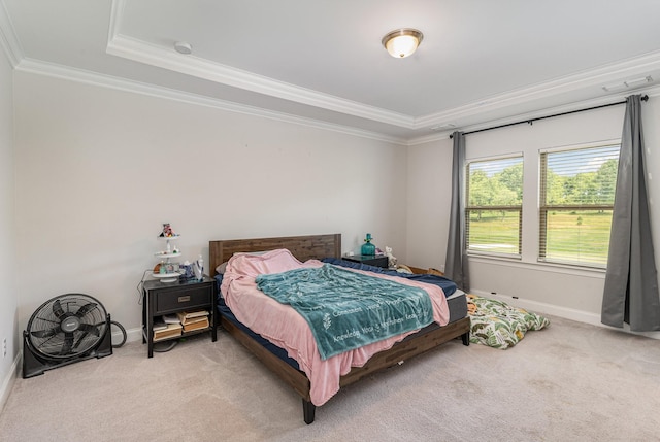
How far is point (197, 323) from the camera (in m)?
3.197
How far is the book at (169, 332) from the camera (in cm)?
304.5
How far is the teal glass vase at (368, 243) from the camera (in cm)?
494.5
